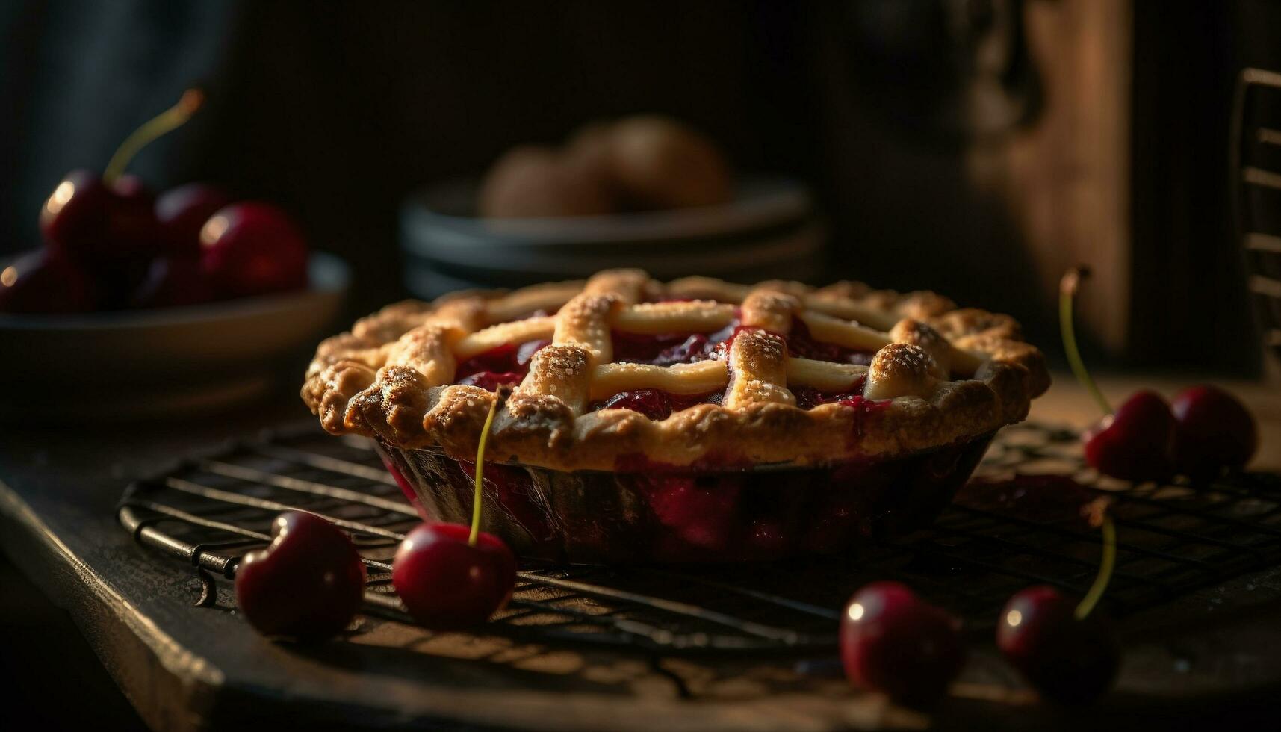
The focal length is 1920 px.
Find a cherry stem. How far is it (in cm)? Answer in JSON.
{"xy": [480, 470], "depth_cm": 41.9}
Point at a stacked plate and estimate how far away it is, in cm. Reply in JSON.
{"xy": [609, 240], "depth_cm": 69.8}
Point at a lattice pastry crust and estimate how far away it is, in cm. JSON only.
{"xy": [754, 372], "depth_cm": 45.2}
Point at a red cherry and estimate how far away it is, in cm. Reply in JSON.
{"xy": [301, 579], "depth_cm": 40.8}
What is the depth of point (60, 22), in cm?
80.3
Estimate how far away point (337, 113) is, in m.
0.86
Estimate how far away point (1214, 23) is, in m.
0.65
